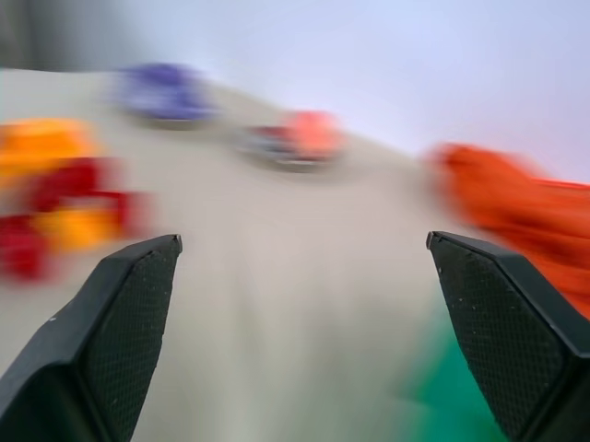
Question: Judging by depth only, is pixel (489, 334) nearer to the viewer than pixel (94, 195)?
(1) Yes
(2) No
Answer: 1

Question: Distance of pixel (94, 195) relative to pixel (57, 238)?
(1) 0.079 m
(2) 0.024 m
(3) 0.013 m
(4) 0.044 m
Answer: 1

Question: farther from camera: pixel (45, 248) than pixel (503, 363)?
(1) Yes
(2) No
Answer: 1

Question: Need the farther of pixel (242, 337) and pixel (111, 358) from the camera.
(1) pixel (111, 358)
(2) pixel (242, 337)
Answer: 2

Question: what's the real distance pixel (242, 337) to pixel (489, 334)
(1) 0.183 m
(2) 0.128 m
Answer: 1

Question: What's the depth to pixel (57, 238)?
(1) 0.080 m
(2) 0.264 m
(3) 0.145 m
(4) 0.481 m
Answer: 2

